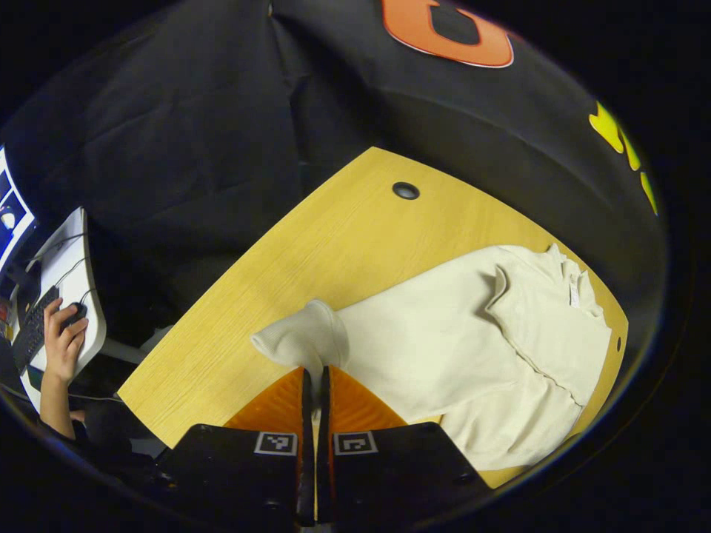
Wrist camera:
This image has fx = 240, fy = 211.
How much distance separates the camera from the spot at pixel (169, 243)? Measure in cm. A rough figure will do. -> Estimated at 64 cm.
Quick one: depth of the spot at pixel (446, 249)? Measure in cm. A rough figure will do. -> Close to 37 cm.
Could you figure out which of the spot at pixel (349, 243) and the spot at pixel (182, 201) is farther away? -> The spot at pixel (182, 201) is further away.
